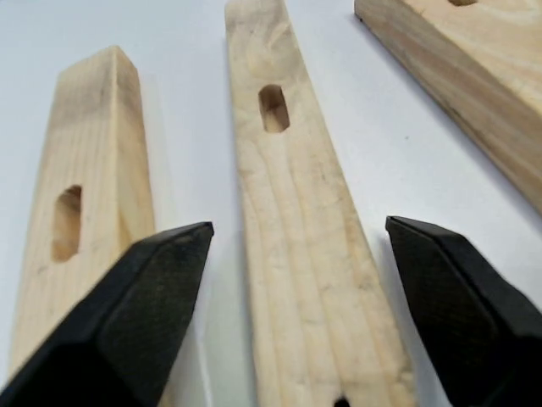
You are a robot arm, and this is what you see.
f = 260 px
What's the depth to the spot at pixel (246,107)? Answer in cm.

About 11.9cm.

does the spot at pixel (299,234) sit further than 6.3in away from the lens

No

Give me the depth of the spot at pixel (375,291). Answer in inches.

Estimated at 3.0in.

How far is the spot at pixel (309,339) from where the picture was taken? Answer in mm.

72mm, roughly.

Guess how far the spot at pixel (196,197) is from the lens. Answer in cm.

12.7cm.

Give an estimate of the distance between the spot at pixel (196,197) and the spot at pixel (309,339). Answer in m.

Roughly 0.086m in a straight line.

